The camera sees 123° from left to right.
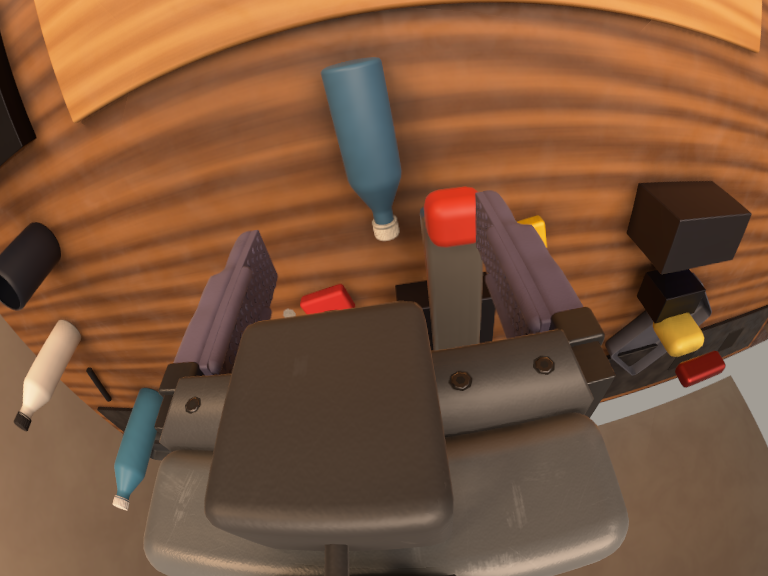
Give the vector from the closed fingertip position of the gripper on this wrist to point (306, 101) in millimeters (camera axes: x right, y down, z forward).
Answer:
(-66, -152, 143)

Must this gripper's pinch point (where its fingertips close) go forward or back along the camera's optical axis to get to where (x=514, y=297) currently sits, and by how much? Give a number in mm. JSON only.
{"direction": "back", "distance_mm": 48}

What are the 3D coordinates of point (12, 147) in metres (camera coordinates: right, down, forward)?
(-0.453, -0.171, 0.240)

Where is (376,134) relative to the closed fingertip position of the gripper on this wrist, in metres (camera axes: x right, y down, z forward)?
(0.000, -0.105, 0.123)

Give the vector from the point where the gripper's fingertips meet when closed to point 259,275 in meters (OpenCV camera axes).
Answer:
(-0.046, 0.018, -0.011)

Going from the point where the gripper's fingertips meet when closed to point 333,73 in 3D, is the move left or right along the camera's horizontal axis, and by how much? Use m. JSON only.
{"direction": "left", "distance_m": 0.033}

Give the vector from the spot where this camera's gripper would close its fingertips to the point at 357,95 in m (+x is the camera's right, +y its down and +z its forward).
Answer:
(-0.014, -0.129, 0.097)

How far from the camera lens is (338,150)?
1.101 feet

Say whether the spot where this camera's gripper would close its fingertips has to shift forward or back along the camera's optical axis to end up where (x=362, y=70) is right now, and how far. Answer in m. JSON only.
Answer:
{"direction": "forward", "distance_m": 0.085}

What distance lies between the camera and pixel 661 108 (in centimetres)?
29.2

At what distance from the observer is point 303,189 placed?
362mm

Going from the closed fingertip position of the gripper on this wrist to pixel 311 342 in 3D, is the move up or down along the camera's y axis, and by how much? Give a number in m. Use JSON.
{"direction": "down", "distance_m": 0.032}

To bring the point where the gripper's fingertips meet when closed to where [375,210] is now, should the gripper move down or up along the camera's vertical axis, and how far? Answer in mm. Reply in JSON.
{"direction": "up", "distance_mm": 52}

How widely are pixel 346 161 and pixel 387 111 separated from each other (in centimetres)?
5.8

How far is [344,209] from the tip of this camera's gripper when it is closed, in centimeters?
23.6

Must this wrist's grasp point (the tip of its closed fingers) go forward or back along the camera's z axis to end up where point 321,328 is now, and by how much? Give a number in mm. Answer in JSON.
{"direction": "back", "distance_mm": 102}

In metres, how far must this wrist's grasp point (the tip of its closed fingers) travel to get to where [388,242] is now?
0.259

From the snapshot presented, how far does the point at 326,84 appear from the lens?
25.6 cm

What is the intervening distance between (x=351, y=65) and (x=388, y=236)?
0.174 metres

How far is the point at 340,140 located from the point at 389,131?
43 mm
